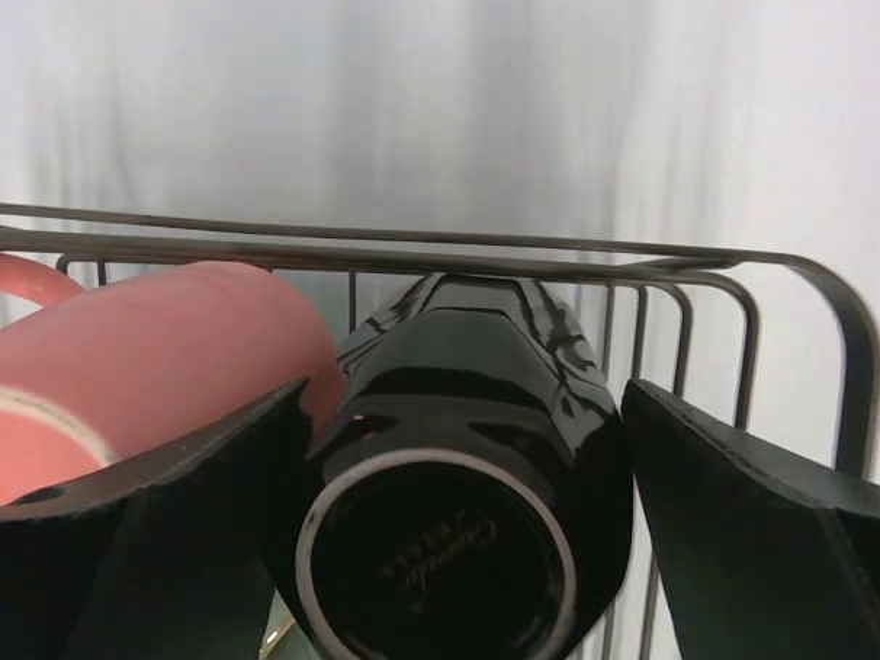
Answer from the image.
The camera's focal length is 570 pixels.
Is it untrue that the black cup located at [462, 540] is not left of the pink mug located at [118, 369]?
no
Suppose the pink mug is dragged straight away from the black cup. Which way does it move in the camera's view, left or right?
left
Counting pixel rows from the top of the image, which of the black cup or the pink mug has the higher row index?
the black cup
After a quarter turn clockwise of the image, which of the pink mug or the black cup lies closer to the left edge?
the black cup
